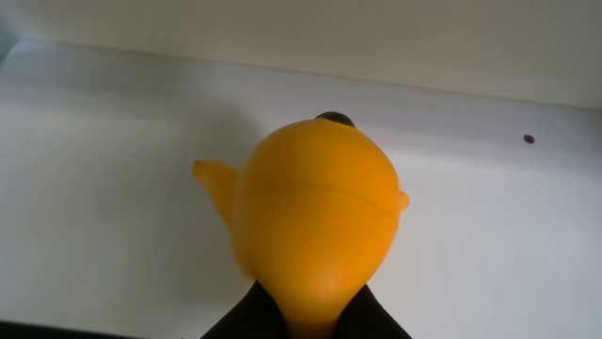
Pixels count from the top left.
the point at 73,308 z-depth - 17.0 centimetres
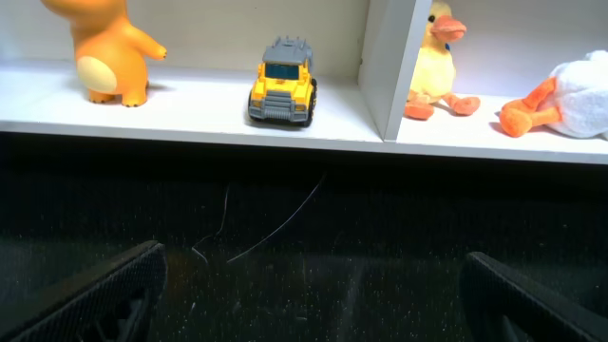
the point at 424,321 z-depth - 24.2 centimetres
